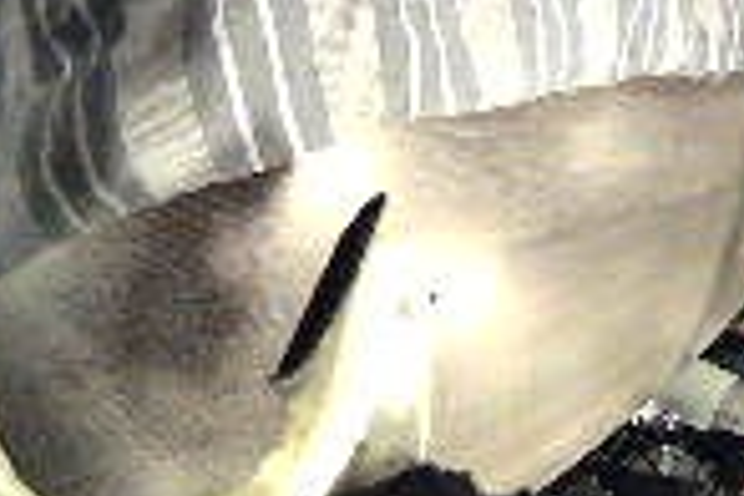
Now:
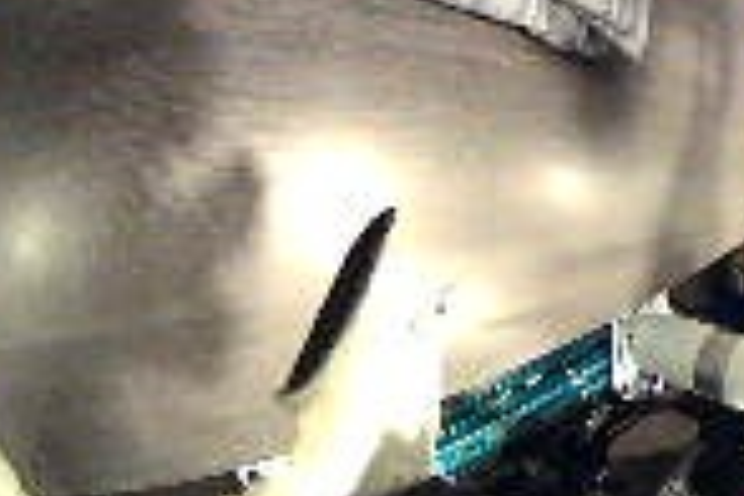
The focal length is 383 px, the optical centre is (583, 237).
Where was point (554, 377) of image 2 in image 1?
hidden
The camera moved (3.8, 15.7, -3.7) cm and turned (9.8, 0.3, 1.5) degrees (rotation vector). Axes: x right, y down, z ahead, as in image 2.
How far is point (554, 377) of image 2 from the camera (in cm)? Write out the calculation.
In image 1: hidden, so can't triangulate
Depth by eye: about 47.2 cm
